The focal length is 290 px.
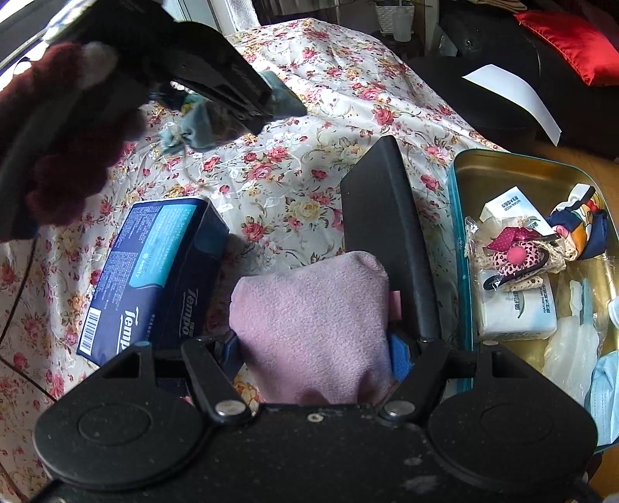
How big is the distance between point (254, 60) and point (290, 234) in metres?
0.376

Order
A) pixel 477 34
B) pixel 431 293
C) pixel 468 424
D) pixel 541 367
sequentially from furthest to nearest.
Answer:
1. pixel 477 34
2. pixel 541 367
3. pixel 431 293
4. pixel 468 424

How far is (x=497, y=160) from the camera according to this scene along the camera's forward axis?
24.9cm

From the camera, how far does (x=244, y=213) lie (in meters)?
0.267

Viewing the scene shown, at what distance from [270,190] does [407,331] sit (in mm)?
193

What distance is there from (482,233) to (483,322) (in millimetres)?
65

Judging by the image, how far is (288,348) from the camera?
108 millimetres

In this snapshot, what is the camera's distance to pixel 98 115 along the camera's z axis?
0.100 meters

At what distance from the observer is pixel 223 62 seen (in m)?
0.108

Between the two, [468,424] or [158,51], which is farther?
[158,51]

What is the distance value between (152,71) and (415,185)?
0.232 m

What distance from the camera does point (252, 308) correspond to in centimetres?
11.7

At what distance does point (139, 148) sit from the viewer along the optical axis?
34.4cm

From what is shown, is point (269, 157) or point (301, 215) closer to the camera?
point (301, 215)

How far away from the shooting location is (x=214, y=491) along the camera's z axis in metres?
0.033

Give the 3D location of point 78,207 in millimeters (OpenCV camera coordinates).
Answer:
(-121, -24, 108)

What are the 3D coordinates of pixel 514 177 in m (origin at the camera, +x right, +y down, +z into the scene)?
(0.215, -0.085, 0.253)

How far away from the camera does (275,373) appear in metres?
0.108

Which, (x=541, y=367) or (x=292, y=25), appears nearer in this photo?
(x=541, y=367)

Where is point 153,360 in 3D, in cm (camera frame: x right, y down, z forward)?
(-4.9, 3.1, 7.3)

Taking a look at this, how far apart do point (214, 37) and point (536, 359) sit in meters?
0.293

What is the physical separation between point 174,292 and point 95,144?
4.42 inches

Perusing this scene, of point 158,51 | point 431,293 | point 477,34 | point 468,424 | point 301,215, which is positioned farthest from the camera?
point 477,34
